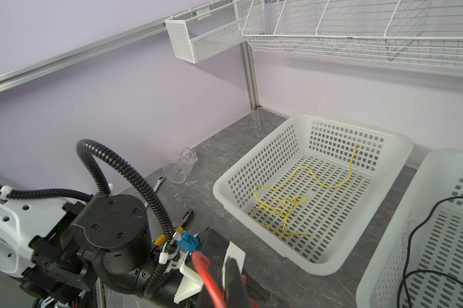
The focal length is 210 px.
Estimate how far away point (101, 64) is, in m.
0.579
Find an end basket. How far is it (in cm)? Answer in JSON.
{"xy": [258, 167], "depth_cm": 51.3}
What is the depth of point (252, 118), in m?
0.820
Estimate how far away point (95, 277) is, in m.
0.256
